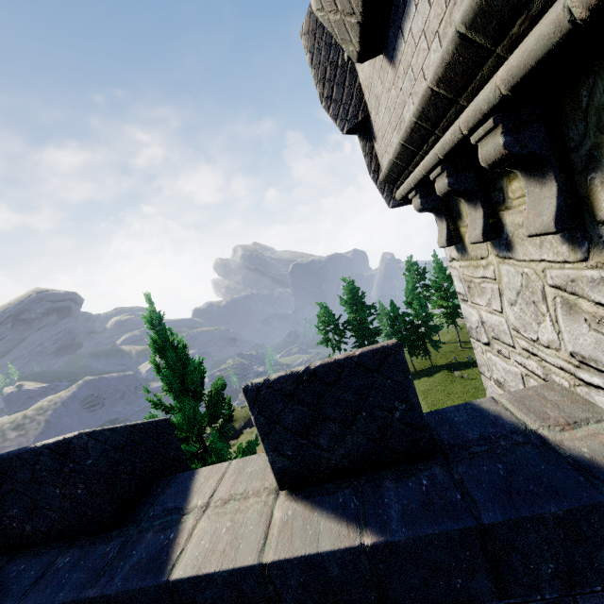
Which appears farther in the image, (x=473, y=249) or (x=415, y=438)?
(x=473, y=249)

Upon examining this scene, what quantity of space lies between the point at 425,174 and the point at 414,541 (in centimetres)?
322

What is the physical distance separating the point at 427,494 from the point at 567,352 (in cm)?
167

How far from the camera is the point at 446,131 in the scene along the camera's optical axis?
8.52ft

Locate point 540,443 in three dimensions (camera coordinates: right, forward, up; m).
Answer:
(1.72, 2.18, -1.02)

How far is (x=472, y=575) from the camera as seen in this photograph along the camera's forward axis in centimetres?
181

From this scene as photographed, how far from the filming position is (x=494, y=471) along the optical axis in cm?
207

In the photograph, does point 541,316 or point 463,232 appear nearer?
point 541,316

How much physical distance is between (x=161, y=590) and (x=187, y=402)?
7242mm

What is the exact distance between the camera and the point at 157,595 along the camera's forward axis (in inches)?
83.4

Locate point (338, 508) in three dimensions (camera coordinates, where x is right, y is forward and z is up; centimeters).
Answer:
(27, 221, -151)

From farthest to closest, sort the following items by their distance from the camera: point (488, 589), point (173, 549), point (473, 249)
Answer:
point (473, 249) > point (173, 549) > point (488, 589)

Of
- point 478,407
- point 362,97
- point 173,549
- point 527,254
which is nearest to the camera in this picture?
point 173,549

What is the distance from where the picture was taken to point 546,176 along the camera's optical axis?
1.96m

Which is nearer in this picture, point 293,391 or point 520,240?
point 293,391

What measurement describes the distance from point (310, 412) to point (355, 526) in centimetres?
79

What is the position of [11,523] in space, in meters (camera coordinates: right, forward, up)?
(-2.89, 3.01, -2.20)

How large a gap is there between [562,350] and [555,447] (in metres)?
0.88

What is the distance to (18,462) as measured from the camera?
2896 mm

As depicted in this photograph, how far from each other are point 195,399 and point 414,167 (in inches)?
334

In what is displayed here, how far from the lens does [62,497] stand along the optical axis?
9.48ft

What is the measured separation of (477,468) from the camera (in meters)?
2.14

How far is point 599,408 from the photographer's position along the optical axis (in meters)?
2.31
